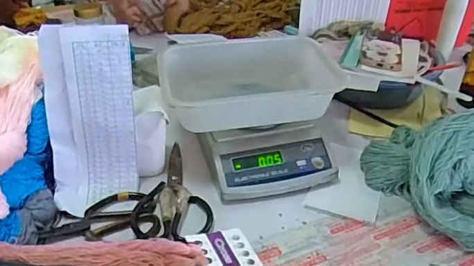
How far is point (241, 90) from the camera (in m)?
0.695
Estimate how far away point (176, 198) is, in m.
0.665
